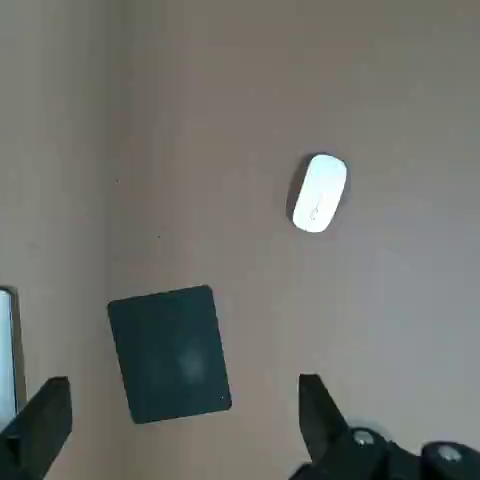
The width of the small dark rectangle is 6.4 inches.
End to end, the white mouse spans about 4.4 inches.
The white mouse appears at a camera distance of 21.9 inches.
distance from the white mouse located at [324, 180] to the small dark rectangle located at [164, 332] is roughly 13.1 inches
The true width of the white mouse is 2.3 inches.
